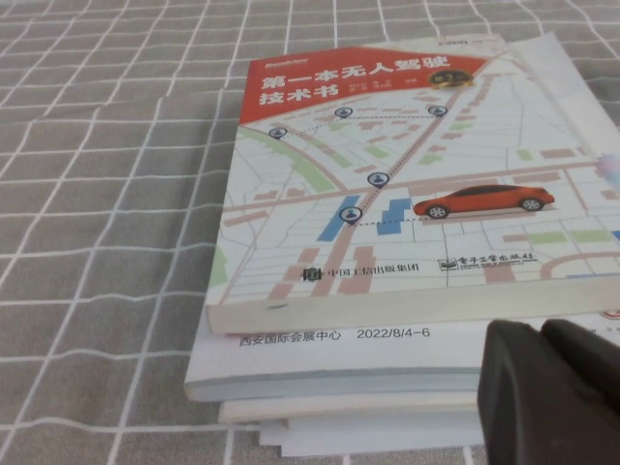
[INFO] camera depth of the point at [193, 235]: 0.35 m
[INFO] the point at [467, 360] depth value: 0.22 m
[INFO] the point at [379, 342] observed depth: 0.23 m
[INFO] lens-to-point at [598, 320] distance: 0.23 m
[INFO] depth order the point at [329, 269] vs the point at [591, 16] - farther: the point at [591, 16]
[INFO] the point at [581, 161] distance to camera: 0.28 m
